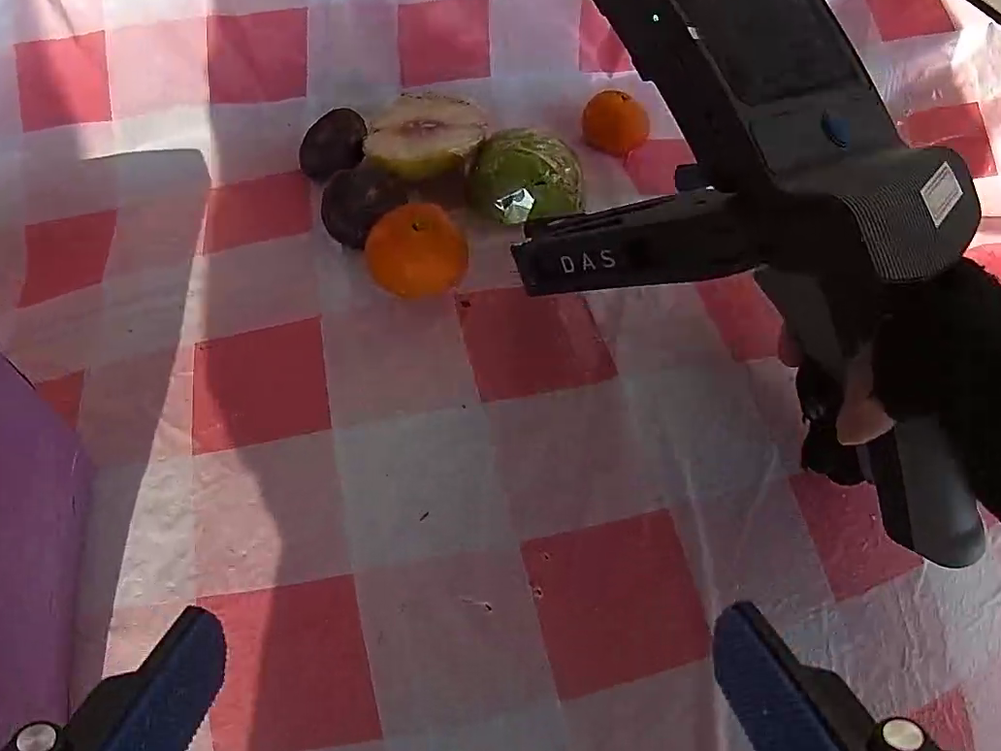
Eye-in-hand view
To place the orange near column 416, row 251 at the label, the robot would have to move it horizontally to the right in the image.
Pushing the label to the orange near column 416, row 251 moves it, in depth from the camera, farther
